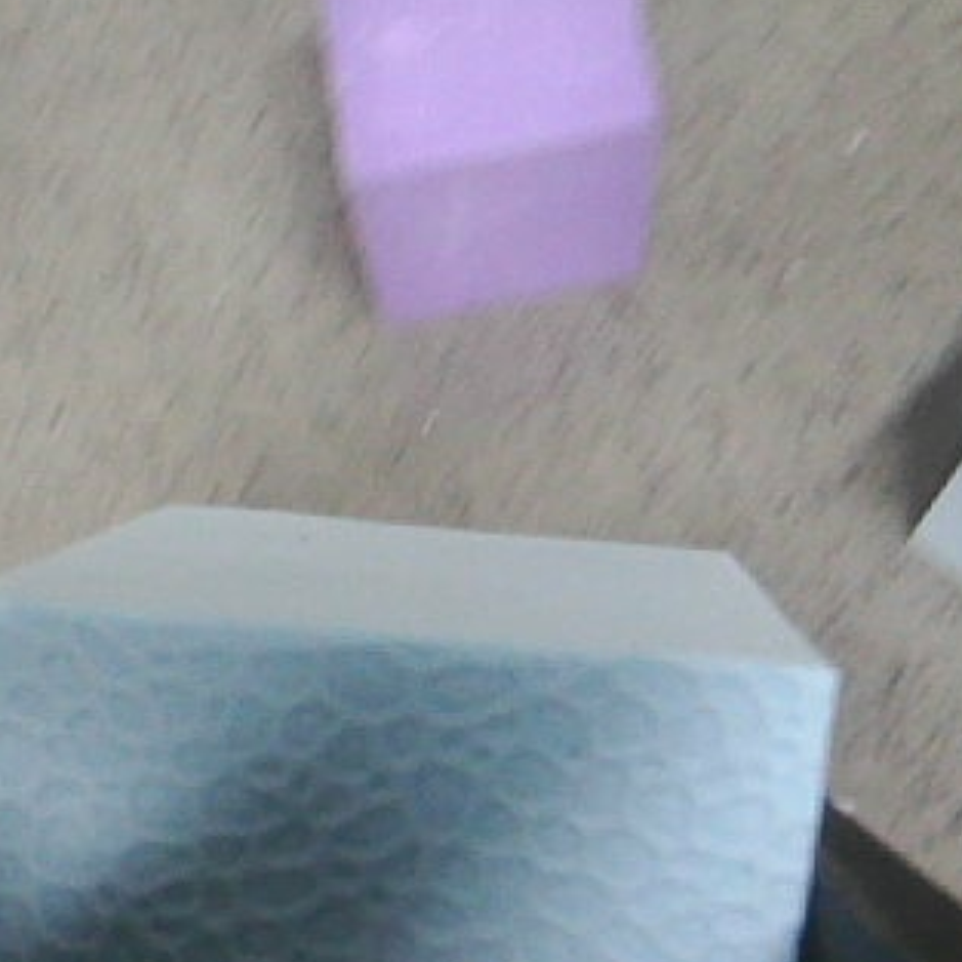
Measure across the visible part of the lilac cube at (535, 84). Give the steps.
Actual size ≈ 6.1 cm
Endpoints: (337, 122), (654, 62)
Size in pixels = √((654 − 337)² + (122 − 62)²) = 323 px
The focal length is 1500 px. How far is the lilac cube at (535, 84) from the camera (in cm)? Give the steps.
Depth = focal length × actual size ÷ size in pixels = 1500 × 6.1 ÷ 323 = 28.3 cm
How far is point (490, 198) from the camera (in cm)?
29.7
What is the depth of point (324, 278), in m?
0.345
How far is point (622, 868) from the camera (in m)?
0.096
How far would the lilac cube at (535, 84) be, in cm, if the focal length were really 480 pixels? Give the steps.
Depth = focal length × actual size ÷ size in pixels = 480 × 6.1 ÷ 323 = 9.1 cm
